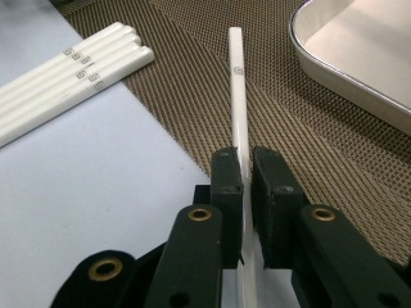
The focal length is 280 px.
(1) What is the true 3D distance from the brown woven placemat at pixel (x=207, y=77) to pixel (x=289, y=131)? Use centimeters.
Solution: I'd say 5.2 cm.
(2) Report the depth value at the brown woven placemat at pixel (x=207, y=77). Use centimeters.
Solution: 14.7 cm from the camera.
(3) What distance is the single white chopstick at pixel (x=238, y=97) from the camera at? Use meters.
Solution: Depth: 0.134 m.
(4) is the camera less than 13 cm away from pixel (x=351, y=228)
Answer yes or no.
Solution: Yes
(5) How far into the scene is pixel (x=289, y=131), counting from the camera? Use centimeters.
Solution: Looks like 12.5 cm.
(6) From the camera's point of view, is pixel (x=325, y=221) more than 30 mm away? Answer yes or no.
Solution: Yes
